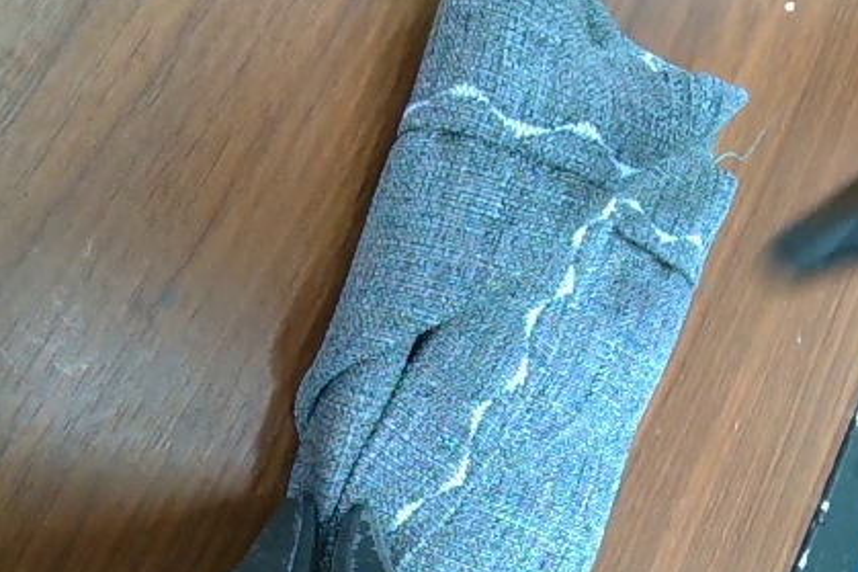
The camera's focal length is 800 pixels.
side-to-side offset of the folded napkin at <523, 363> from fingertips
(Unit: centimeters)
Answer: right: 3.7
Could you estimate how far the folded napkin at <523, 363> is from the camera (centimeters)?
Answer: 15.3
